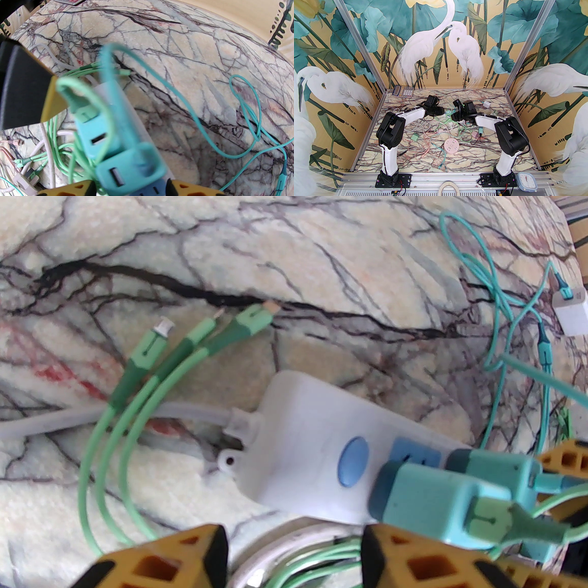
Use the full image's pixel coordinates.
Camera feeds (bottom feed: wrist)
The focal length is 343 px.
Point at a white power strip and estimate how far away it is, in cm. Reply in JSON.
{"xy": [305, 436], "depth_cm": 11.4}
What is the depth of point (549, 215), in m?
0.344
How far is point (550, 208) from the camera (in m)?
0.354
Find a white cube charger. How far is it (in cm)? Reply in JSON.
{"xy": [573, 311], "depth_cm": 28.2}
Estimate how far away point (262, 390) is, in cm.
14.5
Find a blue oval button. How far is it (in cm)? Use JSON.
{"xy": [353, 461], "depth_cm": 12.0}
